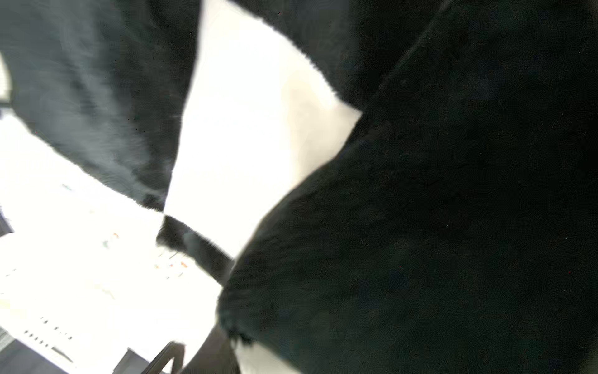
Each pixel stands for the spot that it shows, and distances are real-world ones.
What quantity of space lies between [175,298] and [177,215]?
0.620ft

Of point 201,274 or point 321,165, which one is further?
point 201,274

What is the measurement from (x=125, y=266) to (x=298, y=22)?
0.358 m

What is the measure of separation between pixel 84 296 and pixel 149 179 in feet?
1.518

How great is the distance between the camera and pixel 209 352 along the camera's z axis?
71 mm

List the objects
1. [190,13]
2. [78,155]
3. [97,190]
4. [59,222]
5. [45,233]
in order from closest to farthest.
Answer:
[190,13], [78,155], [97,190], [59,222], [45,233]

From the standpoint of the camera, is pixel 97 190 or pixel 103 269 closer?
pixel 97 190

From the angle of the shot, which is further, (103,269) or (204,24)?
(103,269)

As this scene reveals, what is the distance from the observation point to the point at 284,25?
0.282ft

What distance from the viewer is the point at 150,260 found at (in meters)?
0.262

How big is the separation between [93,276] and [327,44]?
1.623 feet

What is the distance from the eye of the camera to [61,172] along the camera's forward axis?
0.225m

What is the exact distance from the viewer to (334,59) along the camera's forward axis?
8.8 cm

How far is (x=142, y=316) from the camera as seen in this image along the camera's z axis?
381mm

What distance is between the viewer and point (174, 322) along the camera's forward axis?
342 millimetres

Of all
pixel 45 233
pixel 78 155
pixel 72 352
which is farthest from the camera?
pixel 72 352

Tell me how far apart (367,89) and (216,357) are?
0.374 feet

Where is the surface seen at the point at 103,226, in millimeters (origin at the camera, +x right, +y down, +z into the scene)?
(-230, 48, 255)

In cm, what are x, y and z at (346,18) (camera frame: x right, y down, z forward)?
(2.1, -5.9, 8.0)

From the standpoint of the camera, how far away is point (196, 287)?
0.258 m

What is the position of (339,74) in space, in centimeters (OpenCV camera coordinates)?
(2.1, -4.4, 9.1)

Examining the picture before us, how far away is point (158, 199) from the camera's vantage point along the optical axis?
0.531ft

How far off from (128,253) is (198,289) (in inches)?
4.09
